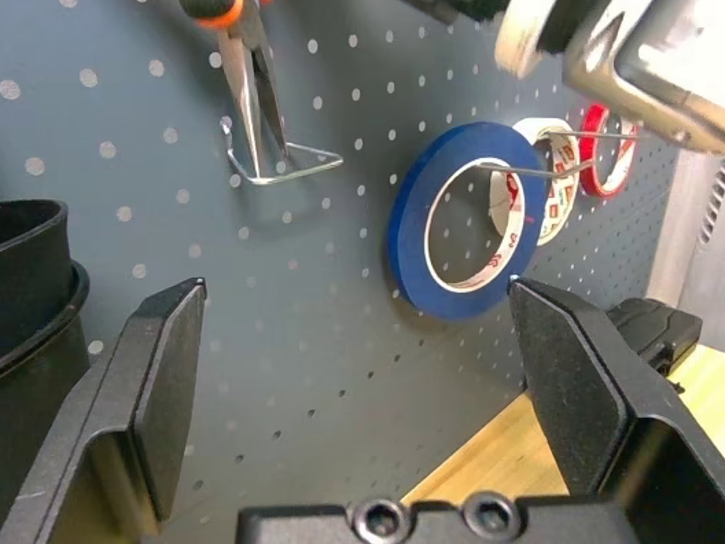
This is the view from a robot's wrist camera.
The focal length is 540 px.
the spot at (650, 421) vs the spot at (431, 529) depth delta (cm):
2
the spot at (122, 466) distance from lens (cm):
8
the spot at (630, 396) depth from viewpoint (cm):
9
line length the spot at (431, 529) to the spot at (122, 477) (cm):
5
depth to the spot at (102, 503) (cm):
8
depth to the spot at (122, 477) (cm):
8
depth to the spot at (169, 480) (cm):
9
